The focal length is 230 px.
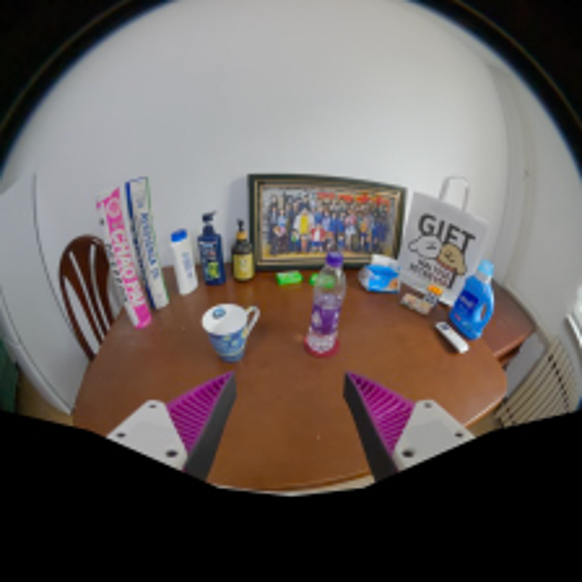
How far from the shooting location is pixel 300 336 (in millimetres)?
562

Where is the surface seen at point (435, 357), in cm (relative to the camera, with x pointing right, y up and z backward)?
(38.1, -18.0, -49.8)

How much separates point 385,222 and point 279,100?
0.617m

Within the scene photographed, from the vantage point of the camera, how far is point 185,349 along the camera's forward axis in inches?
19.48

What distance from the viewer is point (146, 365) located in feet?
1.428

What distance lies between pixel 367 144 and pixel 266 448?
3.163ft

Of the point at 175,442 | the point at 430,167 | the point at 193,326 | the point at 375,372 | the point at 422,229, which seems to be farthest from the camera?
the point at 430,167

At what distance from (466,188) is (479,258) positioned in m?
0.236

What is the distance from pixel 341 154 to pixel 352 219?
0.828 feet

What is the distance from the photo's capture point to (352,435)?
13.51 inches

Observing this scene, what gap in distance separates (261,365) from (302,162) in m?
0.666

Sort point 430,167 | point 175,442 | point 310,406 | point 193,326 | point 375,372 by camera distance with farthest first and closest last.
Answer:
1. point 430,167
2. point 193,326
3. point 375,372
4. point 310,406
5. point 175,442

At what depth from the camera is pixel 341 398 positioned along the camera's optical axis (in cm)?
41.3

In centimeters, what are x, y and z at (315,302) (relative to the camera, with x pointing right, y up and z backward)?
(4.5, -2.5, -43.7)

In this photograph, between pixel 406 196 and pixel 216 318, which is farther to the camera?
pixel 406 196

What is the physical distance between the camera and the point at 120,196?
63.2 centimetres

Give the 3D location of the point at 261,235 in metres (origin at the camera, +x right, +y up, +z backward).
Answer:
(-0.109, 0.190, -0.772)

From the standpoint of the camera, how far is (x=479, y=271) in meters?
0.502

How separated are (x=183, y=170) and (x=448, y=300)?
1.051 metres

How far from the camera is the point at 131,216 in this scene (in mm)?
445

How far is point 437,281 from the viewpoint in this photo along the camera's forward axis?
0.692 meters

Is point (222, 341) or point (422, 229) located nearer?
point (222, 341)

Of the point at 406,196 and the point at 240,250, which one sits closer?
the point at 240,250
